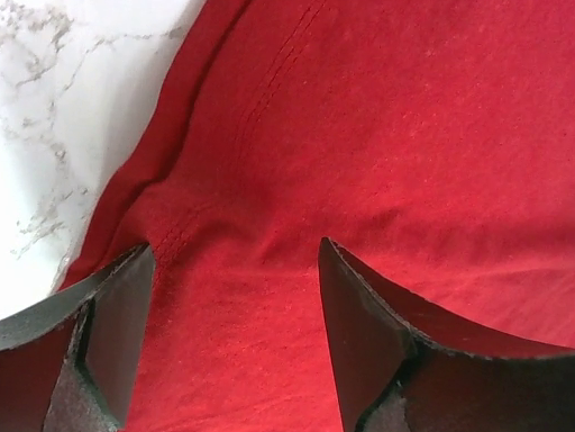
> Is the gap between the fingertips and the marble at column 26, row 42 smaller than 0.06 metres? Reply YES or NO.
NO.
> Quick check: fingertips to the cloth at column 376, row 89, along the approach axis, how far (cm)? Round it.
5
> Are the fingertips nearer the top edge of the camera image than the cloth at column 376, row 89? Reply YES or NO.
NO.
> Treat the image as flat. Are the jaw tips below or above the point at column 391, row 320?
Above.
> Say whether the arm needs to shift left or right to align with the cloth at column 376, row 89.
right
